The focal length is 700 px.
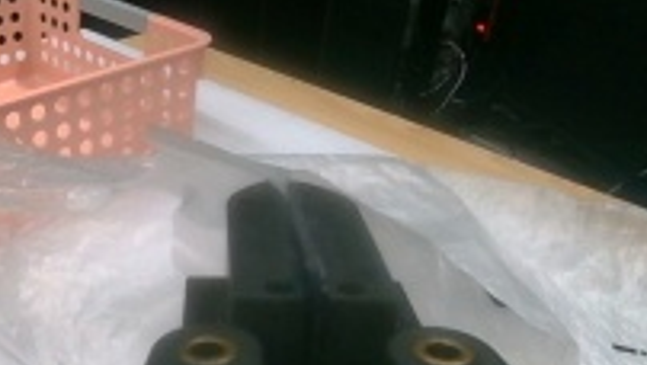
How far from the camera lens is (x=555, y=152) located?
199.8 centimetres

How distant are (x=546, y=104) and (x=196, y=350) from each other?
2.051 meters

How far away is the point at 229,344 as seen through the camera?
0.072m

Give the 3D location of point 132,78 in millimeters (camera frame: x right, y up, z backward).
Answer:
(-110, 60, -395)

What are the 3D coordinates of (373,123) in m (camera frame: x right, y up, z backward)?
(0.037, 0.046, -0.562)

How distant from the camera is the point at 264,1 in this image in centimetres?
157.3

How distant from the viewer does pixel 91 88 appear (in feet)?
1.225

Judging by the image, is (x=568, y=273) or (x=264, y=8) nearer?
(x=568, y=273)

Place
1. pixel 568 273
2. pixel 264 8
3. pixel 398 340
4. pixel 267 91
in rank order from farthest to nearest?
1. pixel 264 8
2. pixel 267 91
3. pixel 568 273
4. pixel 398 340

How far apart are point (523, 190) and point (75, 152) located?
0.250 metres

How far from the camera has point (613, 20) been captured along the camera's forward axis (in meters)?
1.811

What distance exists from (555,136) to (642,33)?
13.84 inches

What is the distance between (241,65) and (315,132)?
0.160m

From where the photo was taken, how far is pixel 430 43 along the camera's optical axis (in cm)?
204.0

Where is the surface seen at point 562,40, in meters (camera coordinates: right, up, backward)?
(0.615, 0.370, -1.947)

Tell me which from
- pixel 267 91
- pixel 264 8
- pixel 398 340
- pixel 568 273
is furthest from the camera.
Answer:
pixel 264 8

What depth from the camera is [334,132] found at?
0.523 metres

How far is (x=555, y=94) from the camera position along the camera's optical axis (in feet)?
6.511

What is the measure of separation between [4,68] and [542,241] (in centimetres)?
42.1

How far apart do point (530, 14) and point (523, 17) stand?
0.027m

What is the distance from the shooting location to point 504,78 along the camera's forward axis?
2138 mm

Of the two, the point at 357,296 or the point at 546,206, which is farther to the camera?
the point at 546,206

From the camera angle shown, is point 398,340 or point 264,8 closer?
point 398,340
